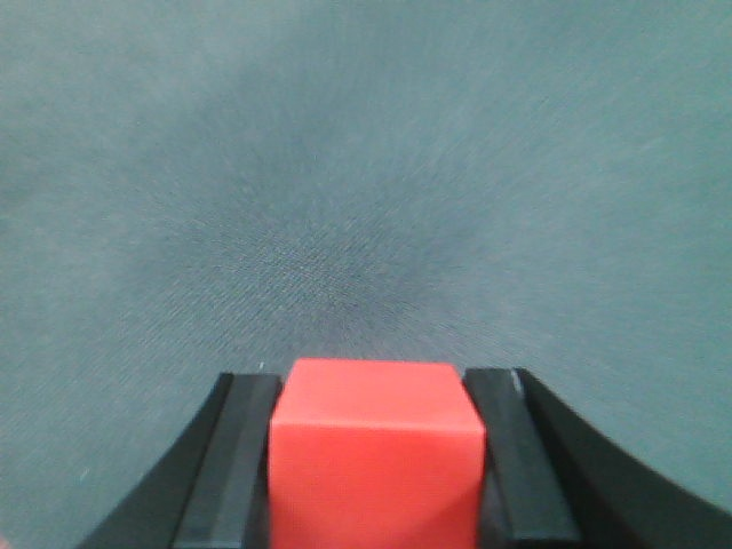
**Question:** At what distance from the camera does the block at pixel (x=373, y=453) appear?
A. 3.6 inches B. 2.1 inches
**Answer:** A.

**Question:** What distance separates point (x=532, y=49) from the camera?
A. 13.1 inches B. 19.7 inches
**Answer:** A.

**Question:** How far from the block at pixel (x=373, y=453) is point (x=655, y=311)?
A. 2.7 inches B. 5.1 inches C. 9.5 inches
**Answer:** C.

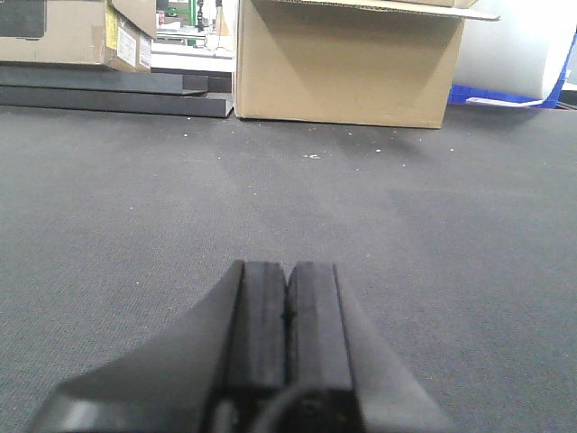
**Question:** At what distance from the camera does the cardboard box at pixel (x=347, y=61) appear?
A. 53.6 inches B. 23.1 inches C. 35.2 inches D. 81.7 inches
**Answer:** C.

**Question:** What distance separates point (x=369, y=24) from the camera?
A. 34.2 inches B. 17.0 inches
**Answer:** A.

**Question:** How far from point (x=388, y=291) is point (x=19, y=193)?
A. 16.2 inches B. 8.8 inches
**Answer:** A.

